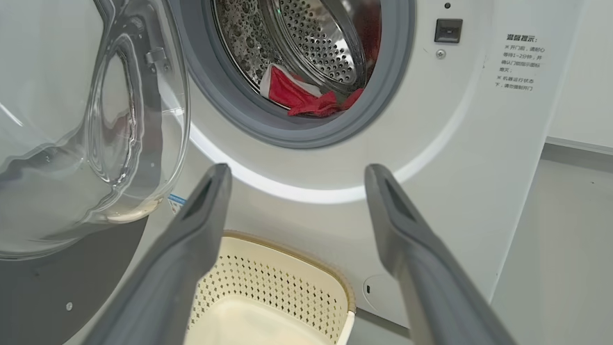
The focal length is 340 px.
The depth of the spot at pixel [511, 172] is 0.315 meters.
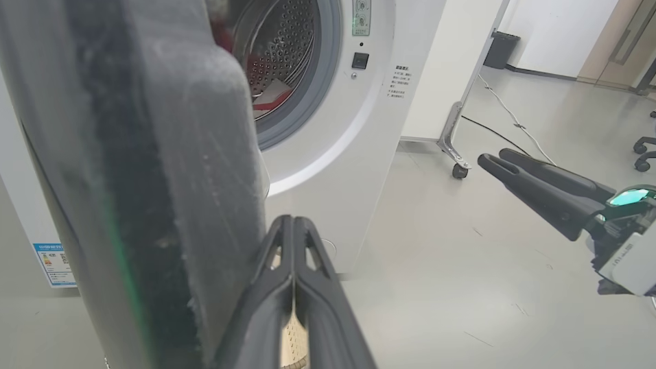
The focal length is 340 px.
The depth of the spot at pixel [484, 206] is 1.060 meters.
